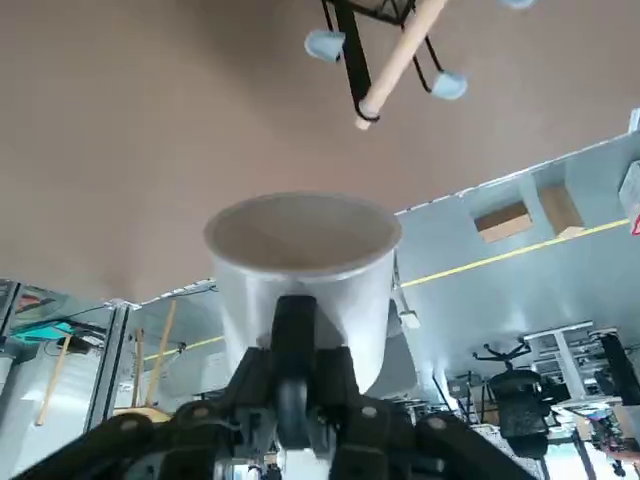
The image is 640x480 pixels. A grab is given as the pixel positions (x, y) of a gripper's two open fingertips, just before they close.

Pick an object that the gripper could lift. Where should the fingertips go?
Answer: [[406, 54], [470, 73]]

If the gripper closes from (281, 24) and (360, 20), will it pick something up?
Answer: Yes

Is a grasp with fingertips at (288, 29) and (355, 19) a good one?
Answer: Yes

